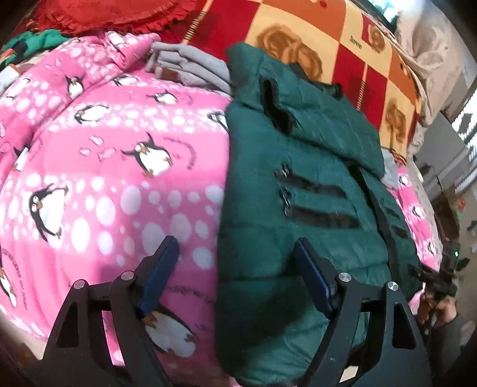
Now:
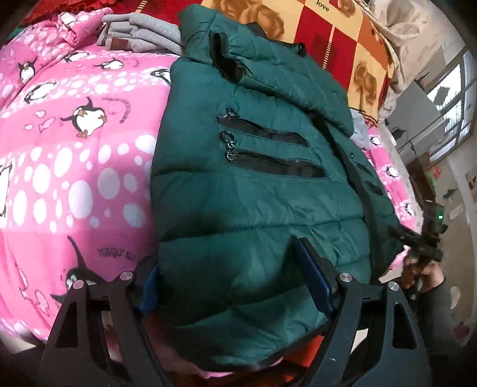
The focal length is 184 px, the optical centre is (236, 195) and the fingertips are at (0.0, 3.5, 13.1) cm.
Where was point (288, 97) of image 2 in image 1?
[331, 149]
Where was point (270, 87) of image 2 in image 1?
[316, 140]
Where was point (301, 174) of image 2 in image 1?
[340, 226]
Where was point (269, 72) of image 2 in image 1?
[314, 123]
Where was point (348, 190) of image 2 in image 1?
[377, 238]
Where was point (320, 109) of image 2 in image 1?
[357, 158]
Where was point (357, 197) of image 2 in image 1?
[384, 244]
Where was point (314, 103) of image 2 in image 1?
[352, 153]
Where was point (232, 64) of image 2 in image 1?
[285, 117]
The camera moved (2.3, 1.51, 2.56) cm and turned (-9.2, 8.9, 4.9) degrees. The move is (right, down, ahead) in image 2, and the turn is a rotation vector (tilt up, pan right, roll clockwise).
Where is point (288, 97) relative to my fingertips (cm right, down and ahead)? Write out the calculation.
Same point in image 1: (331, 149)
Lens distortion: too large to triangulate
Estimated depth ≈ 22.1 cm
Right of the camera ≈ 7.1 cm
Down from the camera ≈ -13.5 cm
Offset = (right, down, depth) − fingertips = (7.1, -13.5, 22.1) − (0.0, 3.5, 13.1) = (7.1, -17.0, 9.0) cm
Between the fingers? no
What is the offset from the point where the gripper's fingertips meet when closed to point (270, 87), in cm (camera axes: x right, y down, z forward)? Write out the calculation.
Same point in image 1: (316, 140)
Lens distortion: too large to triangulate
Estimated depth ≈ 20.2 cm
Right of the camera ≈ 4.3 cm
Down from the camera ≈ -13.7 cm
Offset = (right, down, depth) − fingertips = (4.3, -13.7, 20.2) − (0.0, 3.5, 13.1) = (4.3, -17.2, 7.1) cm
Between the fingers? no
